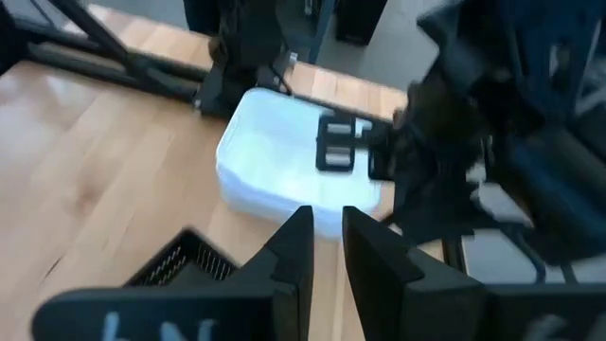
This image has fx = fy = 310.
Input: Which has the larger depth value, the spot at pixel (320,180) or the spot at pixel (156,262)? Return JSON.
Output: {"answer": "spot at pixel (320,180)"}
Input: Which object lies further away from the lens, the spot at pixel (372,271) or the spot at pixel (193,149)? Return JSON.
Output: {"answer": "spot at pixel (193,149)"}
Input: is the spot at pixel (194,147) nearer to camera compared to the spot at pixel (151,221)
Return JSON.
Output: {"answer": false}
Input: If I'm looking through this camera, how far away is the spot at pixel (198,206) in inches? Return JSON.
Output: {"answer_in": 16.1}
Input: Could you work out the distance between the spot at pixel (156,262) and the spot at pixel (320,180) in inches? Return JSON.
Output: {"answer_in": 9.6}
Input: How much is the distance from the spot at pixel (151,221) to the spot at pixel (193,149) in inches? Return JSON.
Output: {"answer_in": 5.0}
